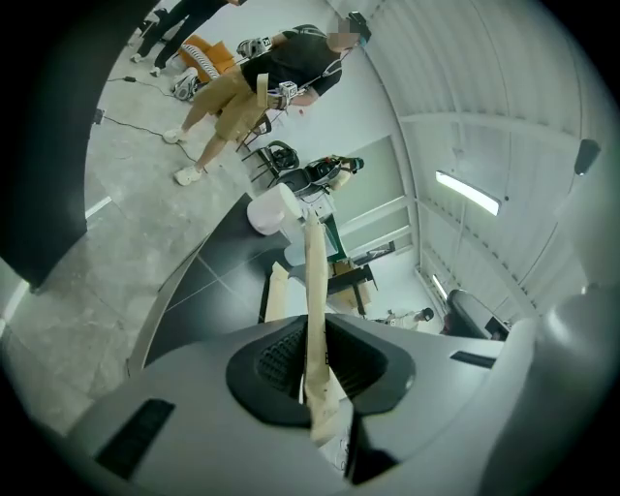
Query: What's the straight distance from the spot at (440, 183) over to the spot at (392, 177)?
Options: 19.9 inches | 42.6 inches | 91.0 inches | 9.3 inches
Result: 42.6 inches
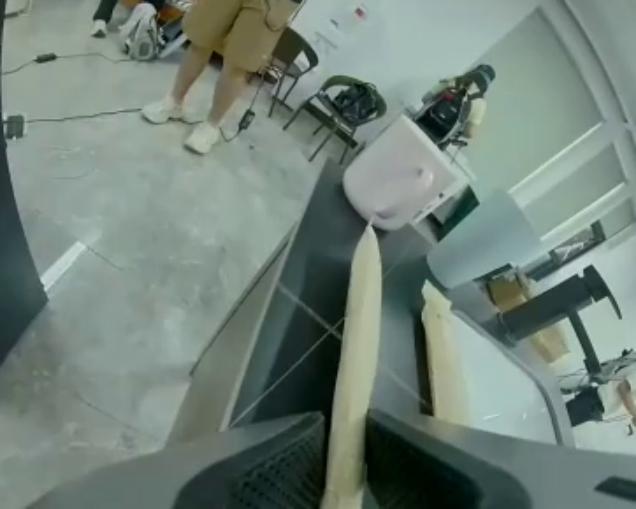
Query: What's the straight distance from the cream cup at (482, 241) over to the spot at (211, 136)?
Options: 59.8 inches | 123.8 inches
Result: 59.8 inches
